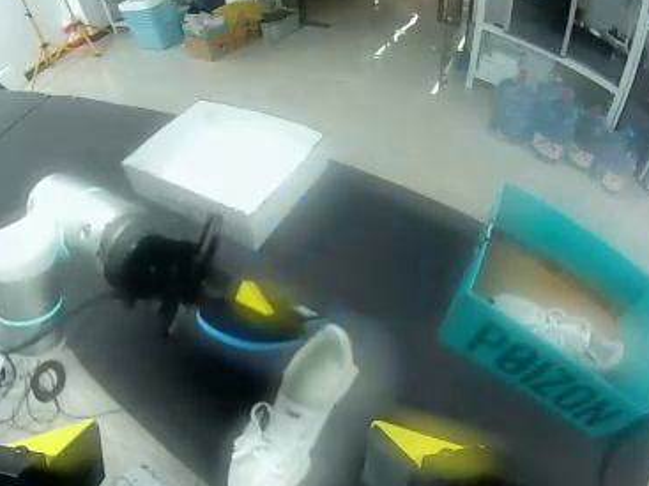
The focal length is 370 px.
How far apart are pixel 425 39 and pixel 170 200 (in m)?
3.442

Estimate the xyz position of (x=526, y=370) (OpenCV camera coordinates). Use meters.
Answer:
(0.338, 0.186, 0.517)

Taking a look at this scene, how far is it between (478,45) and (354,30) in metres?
1.403

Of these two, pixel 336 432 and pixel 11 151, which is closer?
pixel 336 432

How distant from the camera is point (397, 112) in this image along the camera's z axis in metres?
2.402

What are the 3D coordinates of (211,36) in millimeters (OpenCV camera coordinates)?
(-858, -1824, 2777)

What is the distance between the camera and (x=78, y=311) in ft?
2.074

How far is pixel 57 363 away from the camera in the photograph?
50.66 inches

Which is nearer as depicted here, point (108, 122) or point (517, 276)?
point (517, 276)

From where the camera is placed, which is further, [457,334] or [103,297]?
[103,297]

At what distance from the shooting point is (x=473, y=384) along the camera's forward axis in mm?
570

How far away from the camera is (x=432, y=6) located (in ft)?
13.285

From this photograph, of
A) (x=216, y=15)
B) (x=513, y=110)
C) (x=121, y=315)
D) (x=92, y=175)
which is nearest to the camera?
(x=121, y=315)

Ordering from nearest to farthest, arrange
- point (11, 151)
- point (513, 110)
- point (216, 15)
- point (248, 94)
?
point (11, 151) < point (513, 110) < point (248, 94) < point (216, 15)

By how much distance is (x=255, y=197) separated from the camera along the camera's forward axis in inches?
26.79

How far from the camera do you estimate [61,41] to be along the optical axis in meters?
3.433

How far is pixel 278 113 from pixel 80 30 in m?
3.630

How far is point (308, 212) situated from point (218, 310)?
45.2 centimetres

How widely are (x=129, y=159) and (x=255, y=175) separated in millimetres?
316

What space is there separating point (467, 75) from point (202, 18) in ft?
7.240

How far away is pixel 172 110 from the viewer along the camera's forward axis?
249.4 cm

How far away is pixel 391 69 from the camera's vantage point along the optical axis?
278.2 cm

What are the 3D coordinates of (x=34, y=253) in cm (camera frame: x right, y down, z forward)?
(-32.5, 0.2, 33.2)
